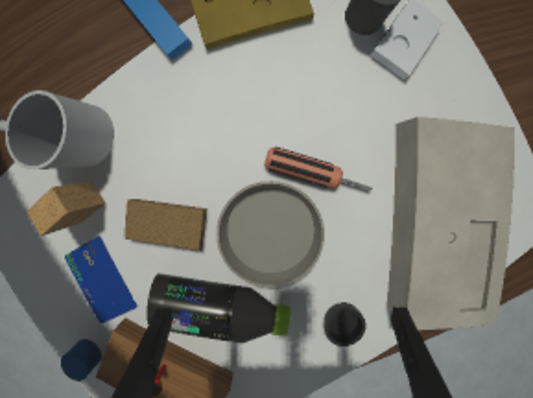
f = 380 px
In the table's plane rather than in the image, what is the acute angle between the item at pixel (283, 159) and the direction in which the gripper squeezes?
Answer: 17 degrees
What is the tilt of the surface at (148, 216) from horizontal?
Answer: 0 degrees
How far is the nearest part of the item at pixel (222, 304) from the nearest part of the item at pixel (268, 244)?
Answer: 0.5 centimetres
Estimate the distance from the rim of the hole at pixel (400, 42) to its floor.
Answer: 0.5 centimetres
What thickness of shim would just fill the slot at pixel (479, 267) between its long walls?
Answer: 2.9 centimetres
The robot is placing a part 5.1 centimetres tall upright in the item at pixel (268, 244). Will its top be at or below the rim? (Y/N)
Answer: N
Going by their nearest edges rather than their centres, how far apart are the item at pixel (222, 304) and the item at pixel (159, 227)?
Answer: 2.8 centimetres
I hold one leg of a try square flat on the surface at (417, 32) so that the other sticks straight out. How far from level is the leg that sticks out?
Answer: 89 degrees
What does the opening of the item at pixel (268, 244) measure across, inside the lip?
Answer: 9.2 centimetres
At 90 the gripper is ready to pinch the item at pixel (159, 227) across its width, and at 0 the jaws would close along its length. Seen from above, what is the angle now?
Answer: 9 degrees
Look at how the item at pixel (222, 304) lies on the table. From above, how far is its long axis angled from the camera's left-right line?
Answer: 8 degrees
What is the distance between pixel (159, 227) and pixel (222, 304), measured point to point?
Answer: 9.4 centimetres
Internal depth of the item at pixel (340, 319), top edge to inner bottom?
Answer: 1.8 centimetres
